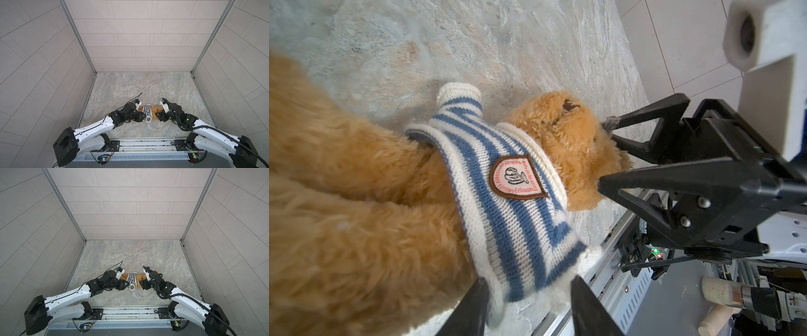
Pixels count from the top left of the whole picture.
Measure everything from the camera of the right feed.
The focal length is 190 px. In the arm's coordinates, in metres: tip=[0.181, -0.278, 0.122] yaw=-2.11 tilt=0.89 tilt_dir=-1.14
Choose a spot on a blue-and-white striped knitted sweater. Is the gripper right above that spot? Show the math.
Blue-and-white striped knitted sweater: pixel (510, 226)
Spot straight below the gripper: (460, 257)
Offset right in the picture ≈ -0.003 m
Offset up in the picture ≈ 0.028 m
Picture right, in the arm's axes = (cos(yaw), sin(yaw)) = (cos(-2.11), sin(-2.11)) = (-0.513, -0.858)
Picture up, in the arm's axes = (-sin(yaw), cos(yaw)) = (0.858, -0.513)
Move = offset right × picture right + offset up × picture up = -0.003 × (-0.513, -0.858) + 0.028 × (0.858, -0.513) = (0.026, -0.012) m
New position = tip + move = (0.181, -0.278) + (0.026, -0.012) = (0.207, -0.290) m
Distance to move = √(0.026² + (-0.012)²) = 0.029 m
Lined up (within 0.02 m)? 0.029 ≥ 0.02, so no
